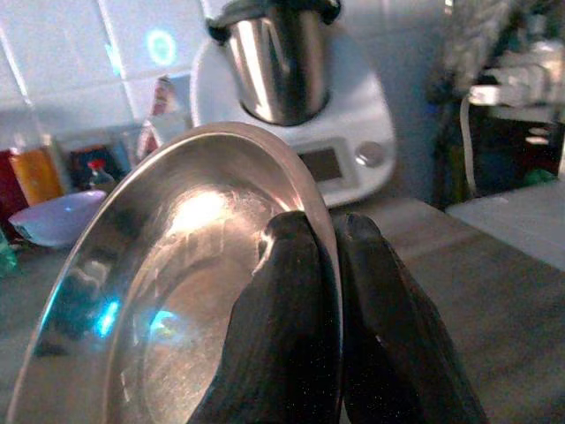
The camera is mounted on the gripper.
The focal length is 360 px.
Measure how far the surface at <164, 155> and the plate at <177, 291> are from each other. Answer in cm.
approx. 6.5 centimetres
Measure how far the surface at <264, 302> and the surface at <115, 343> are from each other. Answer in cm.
approx. 15.5 centimetres
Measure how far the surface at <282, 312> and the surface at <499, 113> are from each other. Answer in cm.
approx. 68.7 centimetres
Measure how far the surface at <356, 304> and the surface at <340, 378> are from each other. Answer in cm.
approx. 1.5 centimetres
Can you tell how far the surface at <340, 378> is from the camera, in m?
approx. 0.068 metres
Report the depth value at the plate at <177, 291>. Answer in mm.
approx. 174 millimetres
